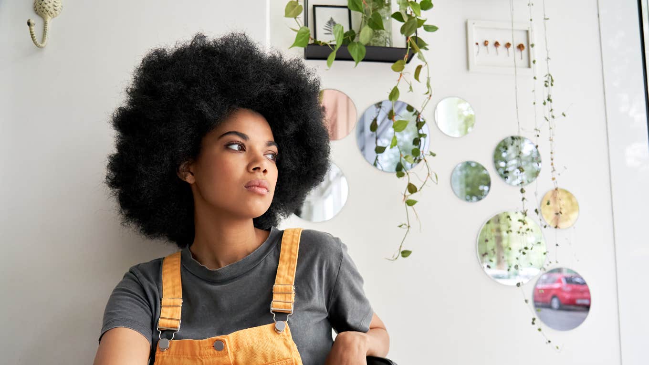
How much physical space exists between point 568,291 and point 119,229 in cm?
176

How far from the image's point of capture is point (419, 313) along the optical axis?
1.92m

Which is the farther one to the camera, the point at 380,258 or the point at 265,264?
the point at 380,258

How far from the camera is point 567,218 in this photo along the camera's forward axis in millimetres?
2090

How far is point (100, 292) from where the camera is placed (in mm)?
1466

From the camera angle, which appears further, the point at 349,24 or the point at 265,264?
the point at 349,24

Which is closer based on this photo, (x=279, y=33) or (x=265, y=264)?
(x=265, y=264)

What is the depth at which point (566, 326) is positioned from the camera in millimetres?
2027

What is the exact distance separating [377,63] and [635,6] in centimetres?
125

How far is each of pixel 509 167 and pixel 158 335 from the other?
150cm

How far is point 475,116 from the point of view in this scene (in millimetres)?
2045

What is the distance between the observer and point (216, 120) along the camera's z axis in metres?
1.29

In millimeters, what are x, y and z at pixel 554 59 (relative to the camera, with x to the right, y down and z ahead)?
(1003, -534, 2152)

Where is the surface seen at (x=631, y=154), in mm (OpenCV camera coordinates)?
(1344, -121, 2162)

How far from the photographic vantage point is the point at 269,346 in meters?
1.21

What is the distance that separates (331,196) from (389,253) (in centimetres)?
32

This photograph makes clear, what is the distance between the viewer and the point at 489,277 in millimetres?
1998

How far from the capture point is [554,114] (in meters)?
2.14

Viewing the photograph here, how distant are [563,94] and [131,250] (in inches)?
73.1

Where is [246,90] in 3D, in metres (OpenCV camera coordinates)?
(-0.21, -0.25, 1.32)

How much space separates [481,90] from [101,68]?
145 cm
